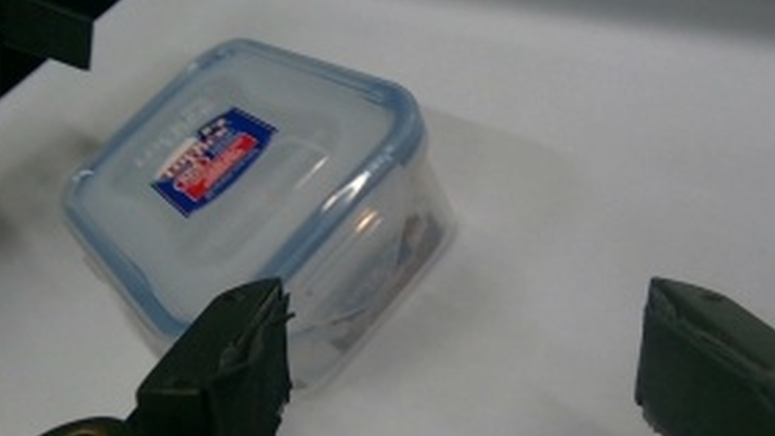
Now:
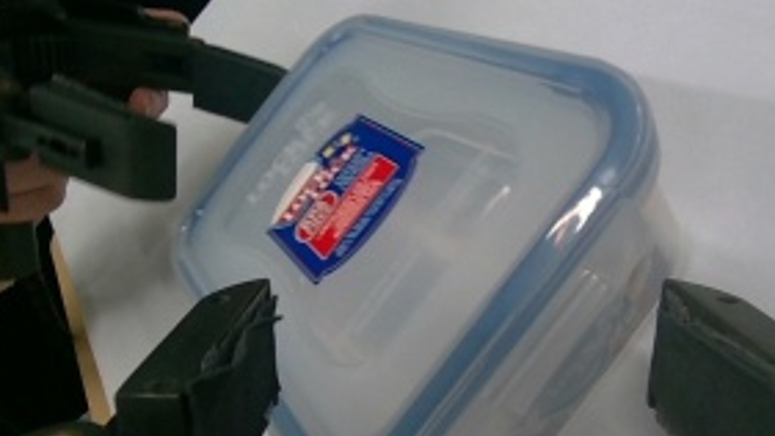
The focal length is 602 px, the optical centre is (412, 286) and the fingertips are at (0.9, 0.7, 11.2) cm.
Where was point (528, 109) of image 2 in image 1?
[348, 108]
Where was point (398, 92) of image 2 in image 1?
[263, 93]
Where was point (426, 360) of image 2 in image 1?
[261, 260]
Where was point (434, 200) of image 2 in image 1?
[279, 162]
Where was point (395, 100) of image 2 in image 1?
[260, 98]
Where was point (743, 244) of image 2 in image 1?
[492, 223]
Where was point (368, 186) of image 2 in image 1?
[234, 153]
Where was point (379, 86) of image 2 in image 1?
[249, 89]
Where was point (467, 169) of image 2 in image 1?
[303, 144]
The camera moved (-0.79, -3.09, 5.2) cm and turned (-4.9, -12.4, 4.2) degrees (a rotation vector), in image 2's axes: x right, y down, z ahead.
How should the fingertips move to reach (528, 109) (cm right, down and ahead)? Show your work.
Same point in image 1: (348, 108)
Lens distortion: small
Corrected for the turn = (348, 108) rotated by (4.9, 12.4, -4.2) degrees = (464, 51)
Disparity in x = 464 - 528 = -64 px
Pixels from centre = 464 - 412 = 52 px
Depth = (focal length * move right - pixels from centre * move ahead) / disparity = (602 * (-0.79) - 52 * 5.2) / (-64) = (-475.58 - 270.4) / (-64) = -745.98 / (-64) = 11.7 cm
Right of the camera = (x - centre x) * depth / focal length = (528 - 412) * 11.7 / 602 = 2.3 cm
Down from the camera = (y - centre y) * depth / focal length = (109 - 286) * 11.7 / 602 = -3.4 cm
Offset = (right, down, depth) - fingertips = (2.3, -3.4, 11.7) - (0.9, 0.7, 11.2) = (1.4, -4.1, 0.5) cm
Between the fingers? no
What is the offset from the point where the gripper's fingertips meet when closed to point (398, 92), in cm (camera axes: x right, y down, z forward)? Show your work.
Same point in image 1: (263, 93)
Lens distortion: small
Corrected for the turn = (263, 93) rotated by (4.9, 12.4, -4.2) degrees = (378, 48)
Disparity in y = 48 - 92 = -44 px
Pixels from centre = 48 - 286 = -238 px
Depth = (focal length * move down - pixels from centre * move ahead) / disparity = (602 * (-3.09) - (-238) * 5.2) / (-44) = (-1860.18 - (-1237.6)) / (-44) = -622.58 / (-44) = 14.1 cm
Right of the camera = (x - centre x) * depth / focal length = (398 - 412) * 14.1 / 602 = -0.3 cm
Down from the camera = (y - centre y) * depth / focal length = (92 - 286) * 14.1 / 602 = -4.5 cm
Offset = (right, down, depth) - fingertips = (-0.3, -4.5, 14.1) - (0.9, 0.7, 11.2) = (-1.2, -5.2, 2.9) cm
Between the fingers? no
